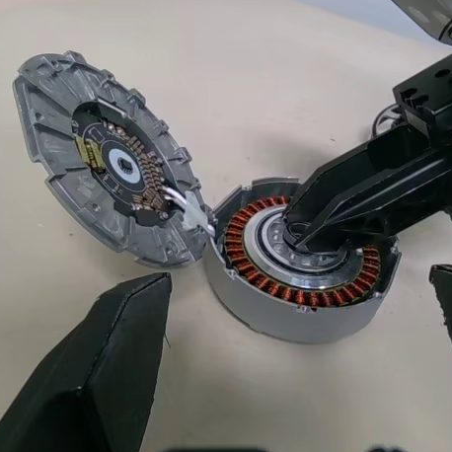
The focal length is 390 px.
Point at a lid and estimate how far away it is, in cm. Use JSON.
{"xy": [120, 175], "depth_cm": 12.9}
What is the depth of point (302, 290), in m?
0.15
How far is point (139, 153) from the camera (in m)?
0.14
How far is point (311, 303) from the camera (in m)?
0.14
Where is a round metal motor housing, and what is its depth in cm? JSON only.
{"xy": [271, 316], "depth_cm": 14.3}
